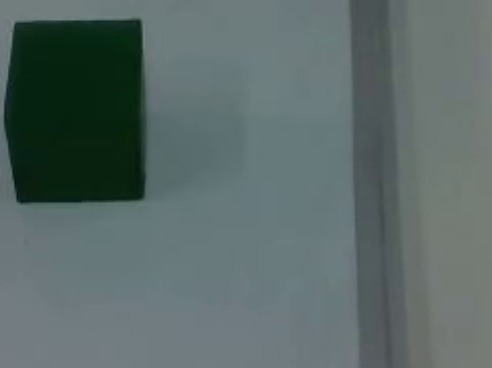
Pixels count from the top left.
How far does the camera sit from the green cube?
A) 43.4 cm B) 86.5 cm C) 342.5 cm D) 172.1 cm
A
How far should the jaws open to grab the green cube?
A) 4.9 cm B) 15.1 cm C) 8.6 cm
A
